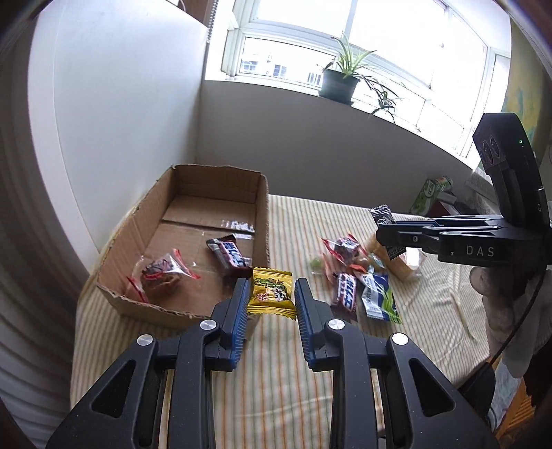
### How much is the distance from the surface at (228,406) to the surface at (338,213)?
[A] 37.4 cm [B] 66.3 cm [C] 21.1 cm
A

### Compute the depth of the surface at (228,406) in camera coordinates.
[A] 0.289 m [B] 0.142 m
B

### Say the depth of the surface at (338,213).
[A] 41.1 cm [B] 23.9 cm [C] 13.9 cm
A

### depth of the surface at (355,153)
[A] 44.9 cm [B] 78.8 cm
B

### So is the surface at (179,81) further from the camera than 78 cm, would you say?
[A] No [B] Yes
A

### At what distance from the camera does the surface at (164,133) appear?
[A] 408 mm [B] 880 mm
A

